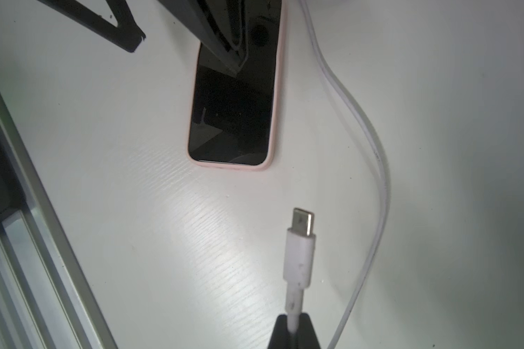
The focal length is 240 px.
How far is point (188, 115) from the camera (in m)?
0.220
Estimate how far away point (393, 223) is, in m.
0.197
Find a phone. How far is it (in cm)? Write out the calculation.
Position in the image: (234, 115)
Endpoints: (196, 74), (278, 80)
Apparent span = sqrt((278 - 196)^2 + (80 - 74)^2) = 82 px
True span ≈ 7.8 cm
Depth = focal length * true span / apparent span = 240 * 7.8 / 82 = 22.8 cm
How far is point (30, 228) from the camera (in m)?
0.225
